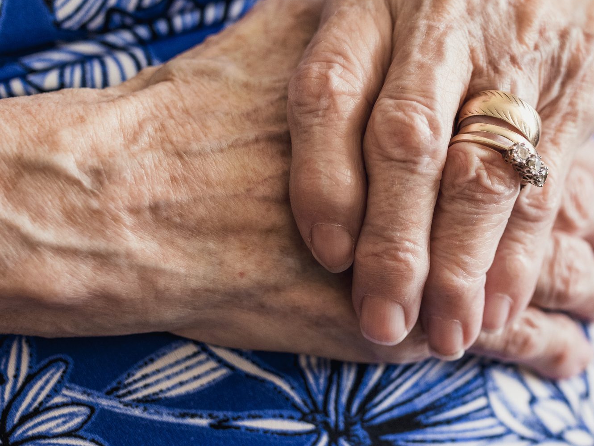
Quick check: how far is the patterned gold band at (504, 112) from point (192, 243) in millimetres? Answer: 86
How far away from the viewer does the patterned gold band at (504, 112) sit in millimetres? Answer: 223
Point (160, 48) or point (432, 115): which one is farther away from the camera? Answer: point (160, 48)
